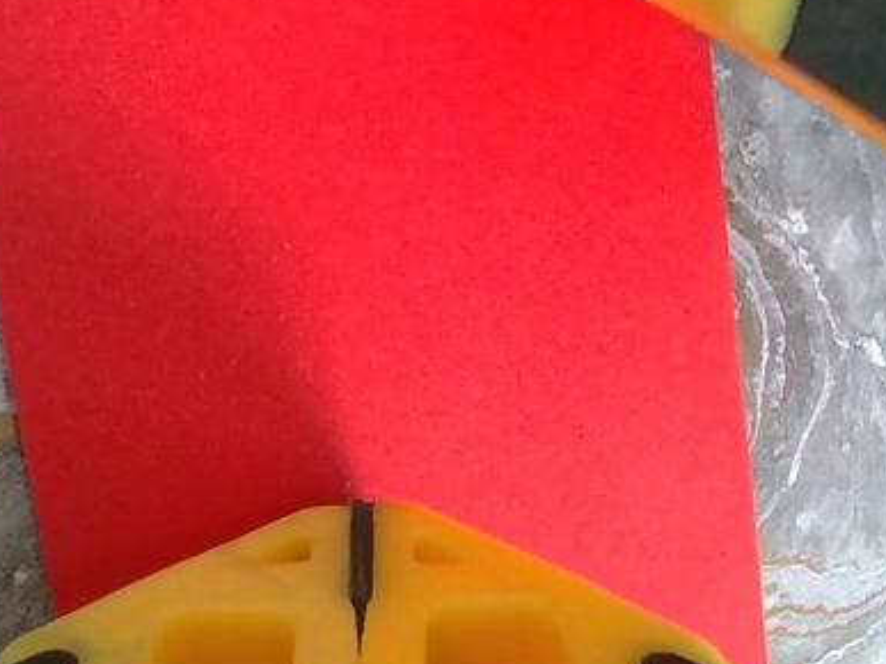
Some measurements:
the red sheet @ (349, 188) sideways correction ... Left by 0.1 cm.
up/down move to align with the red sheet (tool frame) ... Up by 3.7 cm.
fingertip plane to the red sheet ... 1.3 cm.
